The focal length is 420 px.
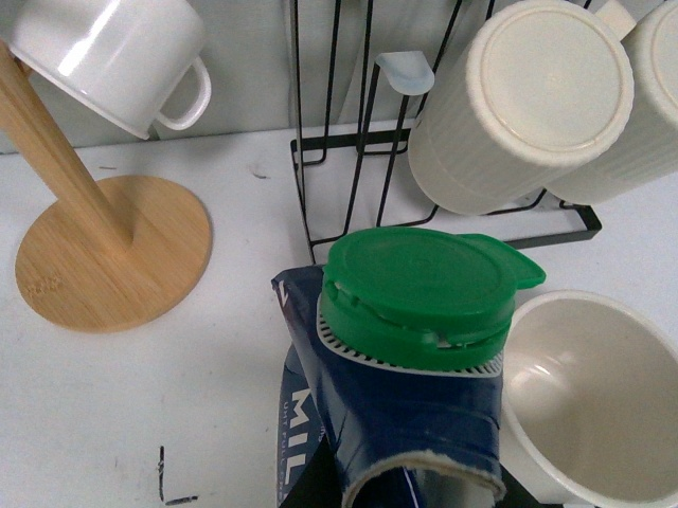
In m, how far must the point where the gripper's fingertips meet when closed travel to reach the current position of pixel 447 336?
0.033

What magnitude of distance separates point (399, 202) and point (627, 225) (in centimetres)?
18.8

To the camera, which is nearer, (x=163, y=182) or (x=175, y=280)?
(x=175, y=280)

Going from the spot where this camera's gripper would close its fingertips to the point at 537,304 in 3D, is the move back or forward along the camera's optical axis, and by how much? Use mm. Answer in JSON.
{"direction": "forward", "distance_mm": 98}

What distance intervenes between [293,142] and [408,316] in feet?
1.021

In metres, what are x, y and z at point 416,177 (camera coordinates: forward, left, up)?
(0.253, -0.046, 0.050)

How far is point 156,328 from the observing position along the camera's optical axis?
0.272 metres

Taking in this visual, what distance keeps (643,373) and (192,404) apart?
241 millimetres

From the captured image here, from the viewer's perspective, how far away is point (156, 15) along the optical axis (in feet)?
0.620

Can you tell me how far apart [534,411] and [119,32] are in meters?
0.293

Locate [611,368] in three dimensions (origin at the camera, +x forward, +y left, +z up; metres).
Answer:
(0.220, -0.143, -0.057)

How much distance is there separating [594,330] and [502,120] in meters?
0.123

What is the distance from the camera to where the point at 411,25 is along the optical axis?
0.270m

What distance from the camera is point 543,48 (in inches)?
6.90

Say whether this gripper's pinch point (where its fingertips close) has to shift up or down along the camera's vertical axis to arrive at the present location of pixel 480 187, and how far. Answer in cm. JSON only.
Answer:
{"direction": "up", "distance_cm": 5.9}

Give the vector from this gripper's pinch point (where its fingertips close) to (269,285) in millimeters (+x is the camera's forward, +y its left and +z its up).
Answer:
(191, 57, 4)

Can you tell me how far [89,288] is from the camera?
0.884ft

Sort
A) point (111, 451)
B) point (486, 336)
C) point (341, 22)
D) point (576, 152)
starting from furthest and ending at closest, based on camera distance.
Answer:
point (341, 22) > point (111, 451) > point (576, 152) > point (486, 336)

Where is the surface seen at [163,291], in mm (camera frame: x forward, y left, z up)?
(272, 113, -20)

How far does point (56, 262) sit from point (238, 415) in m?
0.159

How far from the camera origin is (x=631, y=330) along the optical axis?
20.2 cm

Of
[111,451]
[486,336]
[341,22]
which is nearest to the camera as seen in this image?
[486,336]

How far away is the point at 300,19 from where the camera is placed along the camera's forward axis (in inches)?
10.55

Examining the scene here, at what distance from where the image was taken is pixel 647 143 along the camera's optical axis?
0.201 m

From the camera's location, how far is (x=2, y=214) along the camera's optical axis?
0.309 metres

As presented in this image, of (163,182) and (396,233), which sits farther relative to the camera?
(163,182)

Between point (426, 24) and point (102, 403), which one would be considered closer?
point (102, 403)
